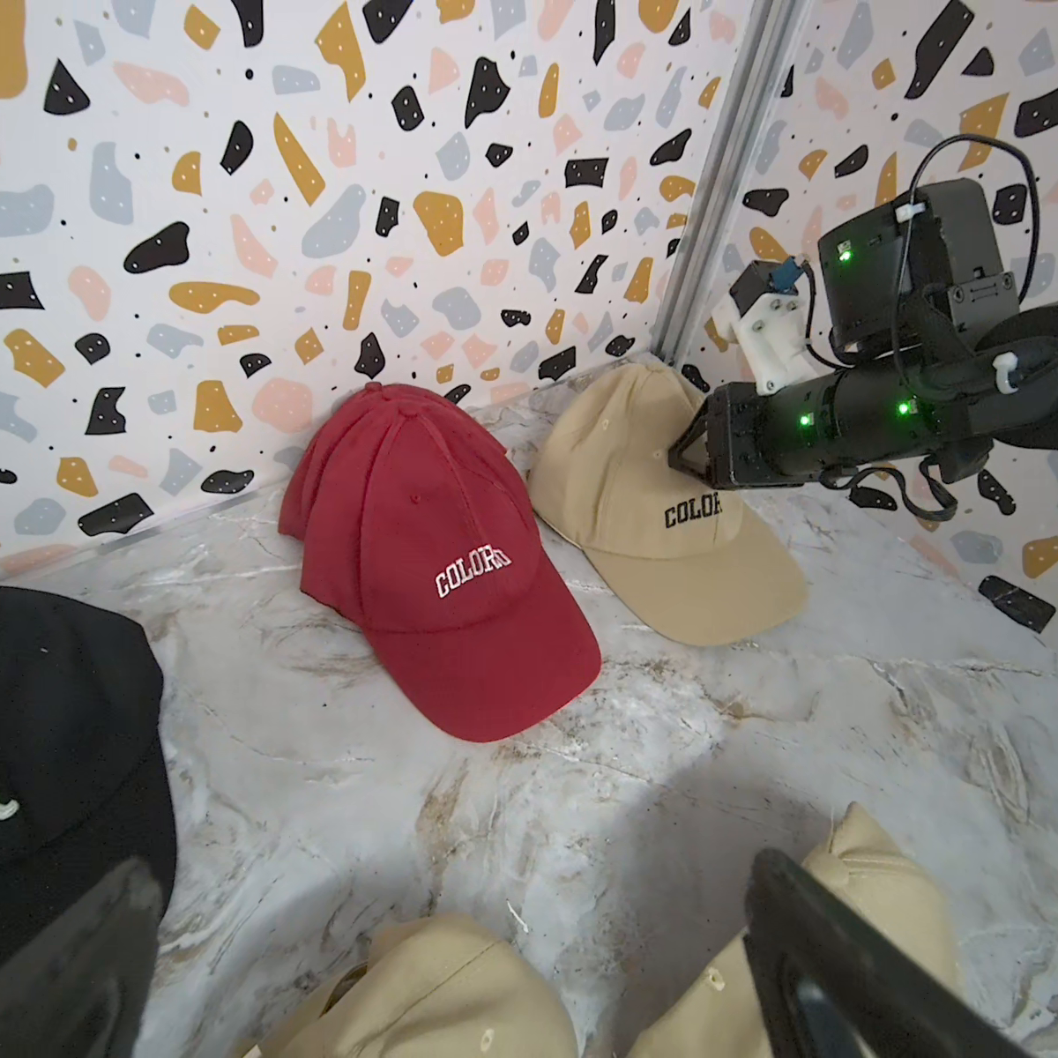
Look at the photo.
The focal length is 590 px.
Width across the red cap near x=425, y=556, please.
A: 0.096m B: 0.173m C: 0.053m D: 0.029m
B
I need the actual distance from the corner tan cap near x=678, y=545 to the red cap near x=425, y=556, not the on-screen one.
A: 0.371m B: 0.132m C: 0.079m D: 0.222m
D
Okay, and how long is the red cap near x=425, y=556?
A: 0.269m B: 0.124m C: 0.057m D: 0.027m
A
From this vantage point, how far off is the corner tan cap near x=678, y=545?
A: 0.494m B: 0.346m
A
